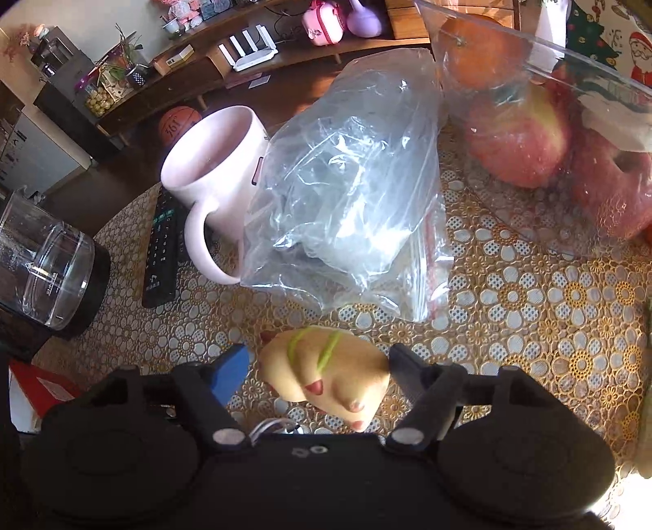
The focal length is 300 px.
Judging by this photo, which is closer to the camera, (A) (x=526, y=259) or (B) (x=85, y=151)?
(A) (x=526, y=259)

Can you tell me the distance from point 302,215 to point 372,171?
4.2cm

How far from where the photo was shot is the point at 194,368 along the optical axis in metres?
0.09

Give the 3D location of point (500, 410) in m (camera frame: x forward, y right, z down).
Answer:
(0.060, 0.044, 0.032)

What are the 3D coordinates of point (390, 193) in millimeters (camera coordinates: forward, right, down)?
(145, 35, -43)

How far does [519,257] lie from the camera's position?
0.17 meters

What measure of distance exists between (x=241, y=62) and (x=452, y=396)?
166.8 cm

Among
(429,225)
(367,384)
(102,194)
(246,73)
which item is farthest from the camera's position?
(102,194)

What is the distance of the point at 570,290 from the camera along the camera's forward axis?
151mm

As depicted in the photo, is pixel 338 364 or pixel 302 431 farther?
pixel 302 431

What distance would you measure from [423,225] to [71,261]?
0.37 meters

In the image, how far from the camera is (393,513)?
3.7 centimetres

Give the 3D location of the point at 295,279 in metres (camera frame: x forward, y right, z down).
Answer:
(0.190, -0.016, 0.000)

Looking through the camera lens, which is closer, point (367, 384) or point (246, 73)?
point (367, 384)

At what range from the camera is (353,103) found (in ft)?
0.55

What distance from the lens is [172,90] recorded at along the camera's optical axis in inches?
51.73

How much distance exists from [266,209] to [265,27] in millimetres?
1584

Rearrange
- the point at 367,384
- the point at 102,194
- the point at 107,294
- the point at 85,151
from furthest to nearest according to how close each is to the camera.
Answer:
the point at 85,151, the point at 102,194, the point at 107,294, the point at 367,384

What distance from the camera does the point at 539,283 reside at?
162 mm

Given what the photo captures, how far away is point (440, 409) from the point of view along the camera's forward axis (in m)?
0.07

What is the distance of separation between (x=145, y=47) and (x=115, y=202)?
1049 millimetres

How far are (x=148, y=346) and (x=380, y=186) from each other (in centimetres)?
25.1

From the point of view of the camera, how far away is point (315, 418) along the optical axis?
0.18m
